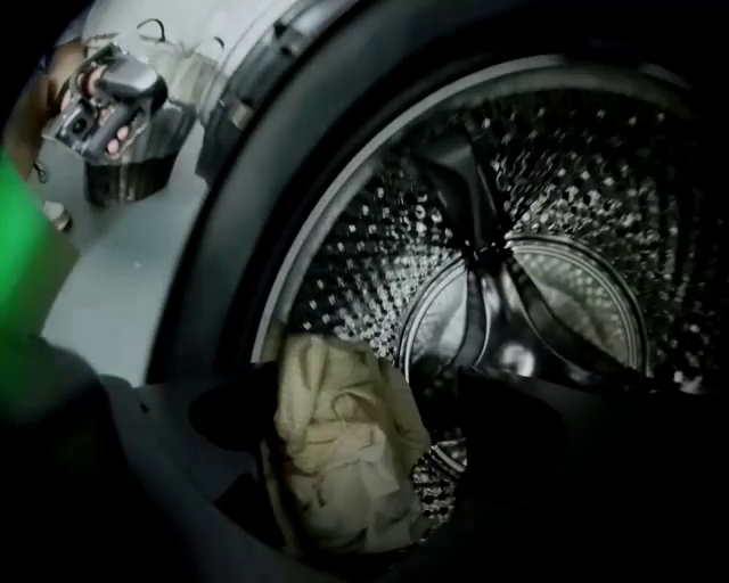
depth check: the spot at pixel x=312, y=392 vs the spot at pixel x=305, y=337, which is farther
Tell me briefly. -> My answer is the spot at pixel x=305, y=337.
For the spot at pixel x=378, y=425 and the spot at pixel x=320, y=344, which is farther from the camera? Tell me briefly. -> The spot at pixel x=320, y=344 is farther.
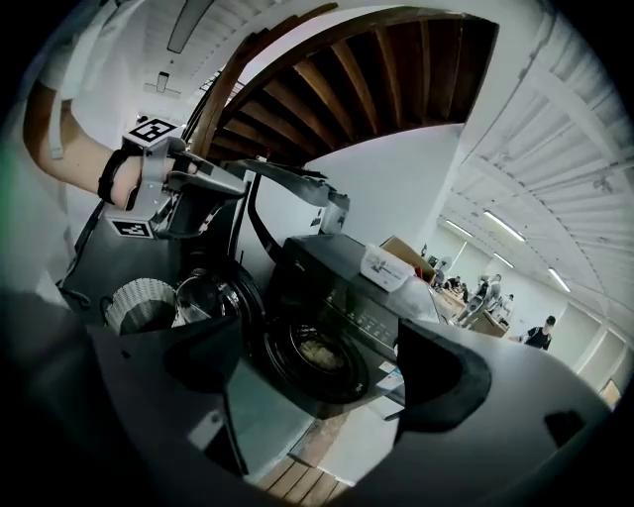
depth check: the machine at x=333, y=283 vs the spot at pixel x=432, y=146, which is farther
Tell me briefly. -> My answer is the spot at pixel x=432, y=146.
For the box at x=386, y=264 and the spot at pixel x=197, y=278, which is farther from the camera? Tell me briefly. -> The spot at pixel x=197, y=278 is farther.
